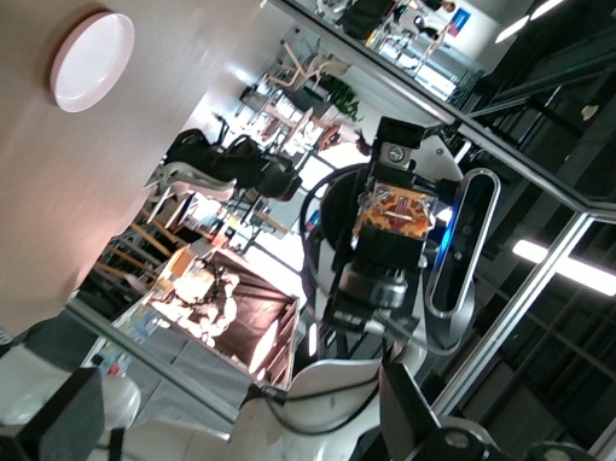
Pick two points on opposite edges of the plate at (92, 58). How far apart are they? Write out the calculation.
True size: about 18.0 cm
Edge pixels: (66, 110), (115, 12)
Apparent size = sqrt((115 - 66)^2 + (110 - 12)^2) = 110 px
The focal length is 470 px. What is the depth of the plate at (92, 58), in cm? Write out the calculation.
Depth = focal length * true size / apparent size = 470 * 18.0 / 110 = 76.9 cm
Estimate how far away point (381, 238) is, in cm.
34.1
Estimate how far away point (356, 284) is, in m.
0.343
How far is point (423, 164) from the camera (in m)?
0.400
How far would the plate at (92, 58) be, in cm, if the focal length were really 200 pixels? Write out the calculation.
Depth = focal length * true size / apparent size = 200 * 18.0 / 110 = 32.7 cm
